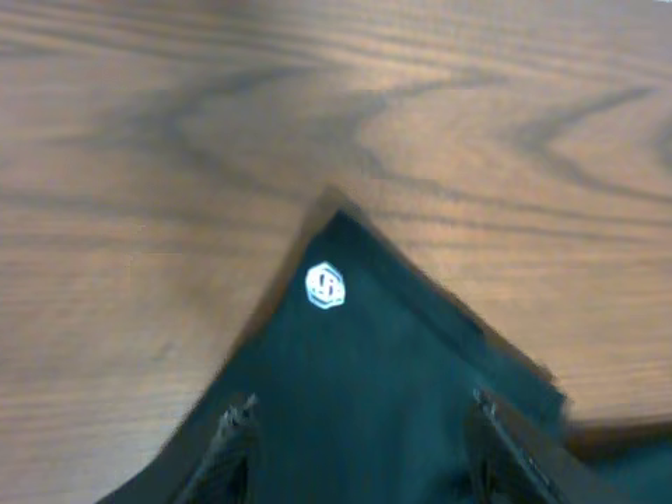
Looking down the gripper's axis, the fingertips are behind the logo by 10.6cm.
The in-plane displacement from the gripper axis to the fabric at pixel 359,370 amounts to 0.2cm to the left and 6.4cm down.
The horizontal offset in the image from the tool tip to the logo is 1.7cm to the left.
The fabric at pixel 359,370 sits 20.3cm from the camera.
